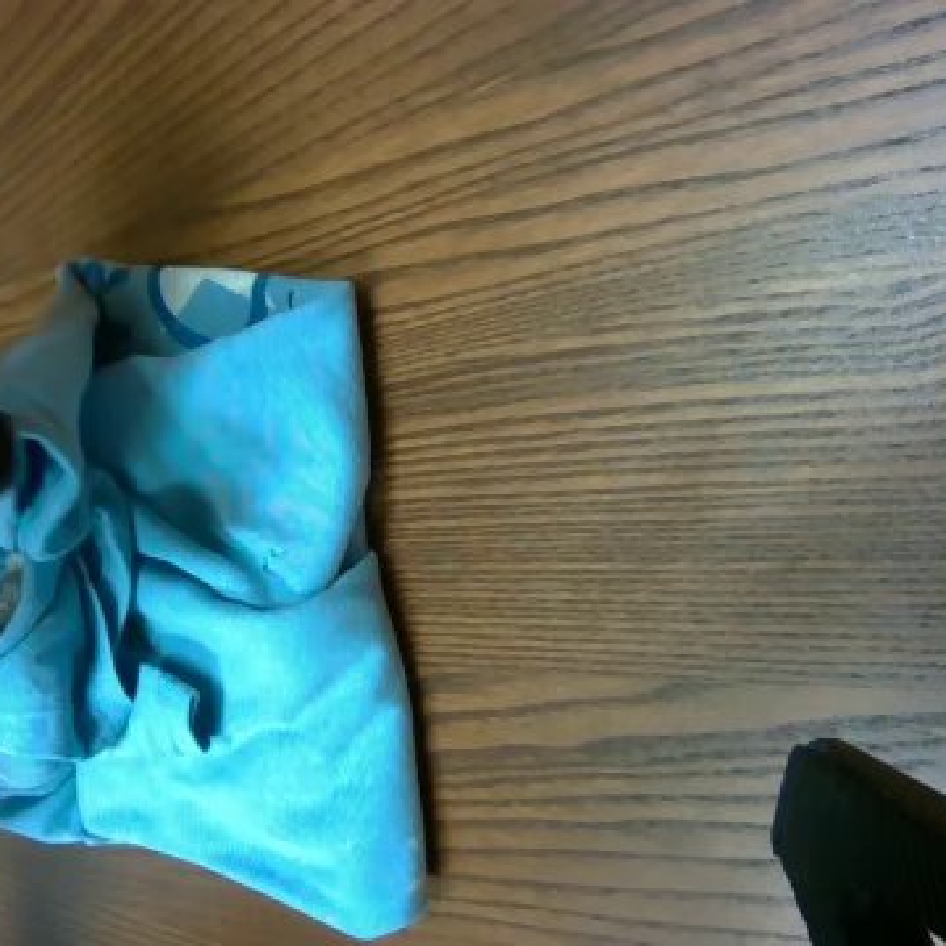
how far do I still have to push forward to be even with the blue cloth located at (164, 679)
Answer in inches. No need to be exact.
6 in
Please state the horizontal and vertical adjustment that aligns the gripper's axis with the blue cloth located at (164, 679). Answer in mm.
Left 71 mm / down 104 mm
